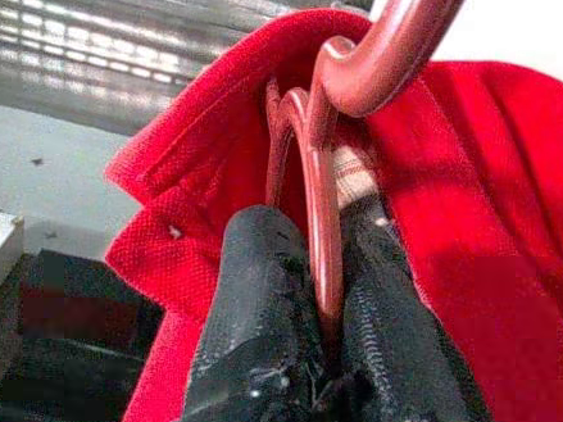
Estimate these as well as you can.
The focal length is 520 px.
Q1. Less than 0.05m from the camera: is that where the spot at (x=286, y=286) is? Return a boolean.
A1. False

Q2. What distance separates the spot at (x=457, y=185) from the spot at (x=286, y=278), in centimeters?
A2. Estimated: 6.5cm.

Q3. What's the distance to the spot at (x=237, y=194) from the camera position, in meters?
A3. I'd say 0.135m.

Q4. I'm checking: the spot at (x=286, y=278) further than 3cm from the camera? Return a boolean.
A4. True

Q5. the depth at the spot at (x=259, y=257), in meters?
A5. Roughly 0.074m from the viewpoint.

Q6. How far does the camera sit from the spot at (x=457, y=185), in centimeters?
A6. Estimated at 12.0cm.

